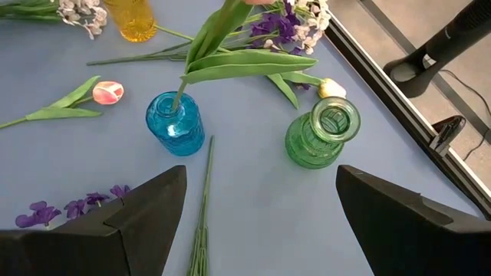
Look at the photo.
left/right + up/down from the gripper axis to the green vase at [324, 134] right 68 millimeters, then down 29 millimeters
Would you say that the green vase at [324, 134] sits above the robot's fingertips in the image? yes
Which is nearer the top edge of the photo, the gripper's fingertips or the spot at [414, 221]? the gripper's fingertips
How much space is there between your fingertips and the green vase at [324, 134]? 155 millimeters
